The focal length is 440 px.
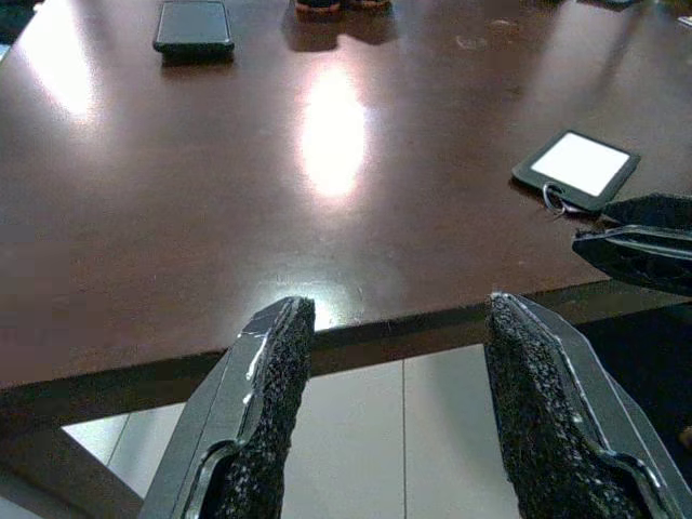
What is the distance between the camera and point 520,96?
0.366m

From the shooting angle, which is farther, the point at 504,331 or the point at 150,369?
the point at 150,369

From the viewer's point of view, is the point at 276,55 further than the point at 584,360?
Yes

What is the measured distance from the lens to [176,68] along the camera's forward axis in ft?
1.243

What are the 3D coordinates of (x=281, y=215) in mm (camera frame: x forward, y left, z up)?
(250, 35, 26)

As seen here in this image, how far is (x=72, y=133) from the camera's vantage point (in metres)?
0.301

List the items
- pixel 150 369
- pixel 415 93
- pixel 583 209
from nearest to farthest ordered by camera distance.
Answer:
pixel 150 369
pixel 583 209
pixel 415 93

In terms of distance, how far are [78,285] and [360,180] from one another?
16.5 cm

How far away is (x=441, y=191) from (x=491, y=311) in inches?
6.94

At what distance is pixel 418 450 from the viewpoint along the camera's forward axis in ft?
2.735

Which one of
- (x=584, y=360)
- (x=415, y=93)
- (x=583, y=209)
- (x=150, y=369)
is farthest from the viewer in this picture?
(x=415, y=93)

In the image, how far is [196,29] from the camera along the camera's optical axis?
409mm

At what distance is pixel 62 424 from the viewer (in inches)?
7.50

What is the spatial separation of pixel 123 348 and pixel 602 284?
8.80 inches

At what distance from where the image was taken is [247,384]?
74 millimetres

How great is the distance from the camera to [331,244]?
0.235 meters

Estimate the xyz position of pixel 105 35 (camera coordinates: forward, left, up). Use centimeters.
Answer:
(42.8, 23.2, 22.3)

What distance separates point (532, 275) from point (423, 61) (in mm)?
276

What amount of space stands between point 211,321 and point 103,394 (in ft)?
0.172

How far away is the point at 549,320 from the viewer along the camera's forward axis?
0.088 metres

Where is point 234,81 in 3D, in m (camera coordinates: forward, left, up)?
(0.365, 0.091, 0.151)

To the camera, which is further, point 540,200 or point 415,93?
point 415,93

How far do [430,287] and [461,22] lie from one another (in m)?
0.405
